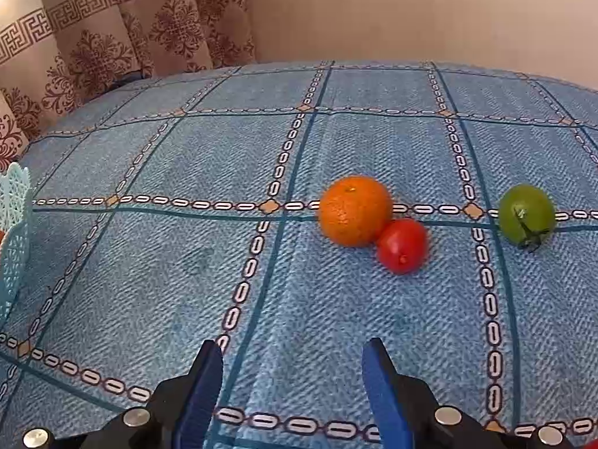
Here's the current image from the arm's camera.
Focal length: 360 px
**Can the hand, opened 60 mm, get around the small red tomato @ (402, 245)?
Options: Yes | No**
Yes

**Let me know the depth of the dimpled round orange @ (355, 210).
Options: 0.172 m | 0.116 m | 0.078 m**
0.172 m

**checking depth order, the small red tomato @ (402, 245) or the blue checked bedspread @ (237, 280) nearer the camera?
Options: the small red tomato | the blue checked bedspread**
the small red tomato

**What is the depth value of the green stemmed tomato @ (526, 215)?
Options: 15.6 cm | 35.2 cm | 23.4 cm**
15.6 cm

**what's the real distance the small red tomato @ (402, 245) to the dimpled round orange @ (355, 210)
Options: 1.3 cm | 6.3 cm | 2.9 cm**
2.9 cm

